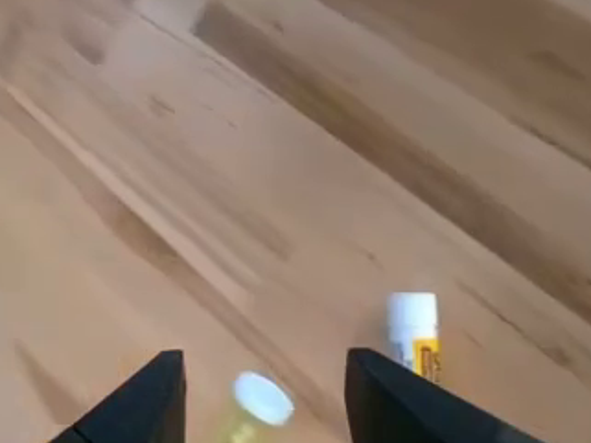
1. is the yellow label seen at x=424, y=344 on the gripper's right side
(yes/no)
yes
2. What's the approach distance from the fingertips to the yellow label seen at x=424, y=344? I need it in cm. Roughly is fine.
Around 11cm to go.
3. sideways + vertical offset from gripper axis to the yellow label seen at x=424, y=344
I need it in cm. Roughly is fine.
Move the gripper 7cm to the right and 5cm down.
